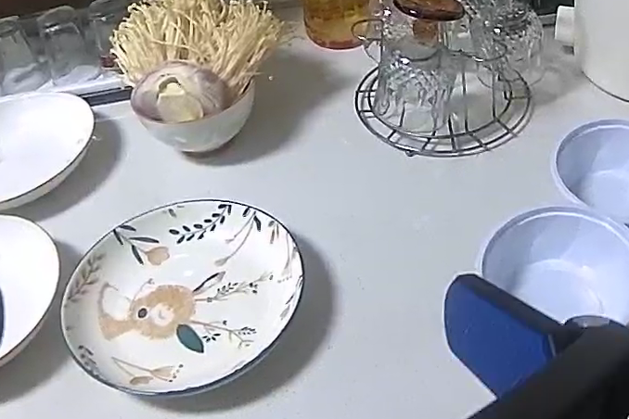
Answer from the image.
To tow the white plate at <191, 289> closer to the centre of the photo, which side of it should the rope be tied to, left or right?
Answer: right
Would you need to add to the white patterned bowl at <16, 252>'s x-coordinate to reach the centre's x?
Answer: yes
